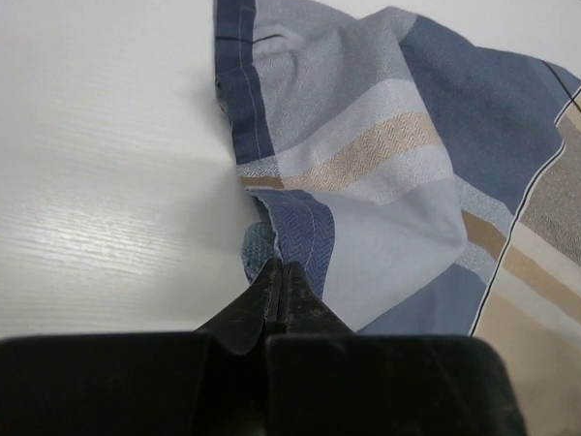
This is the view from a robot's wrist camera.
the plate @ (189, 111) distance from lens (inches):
plate not visible
